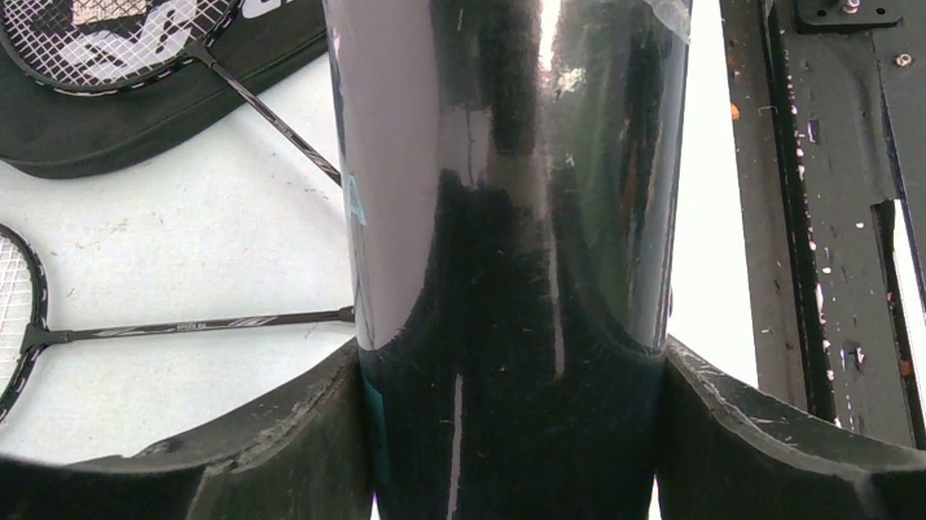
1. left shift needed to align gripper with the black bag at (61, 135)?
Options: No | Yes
Yes
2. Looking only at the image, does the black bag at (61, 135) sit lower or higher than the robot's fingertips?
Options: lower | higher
higher
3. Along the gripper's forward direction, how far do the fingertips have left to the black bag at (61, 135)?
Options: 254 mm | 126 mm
254 mm
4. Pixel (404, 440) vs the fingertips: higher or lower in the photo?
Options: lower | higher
lower
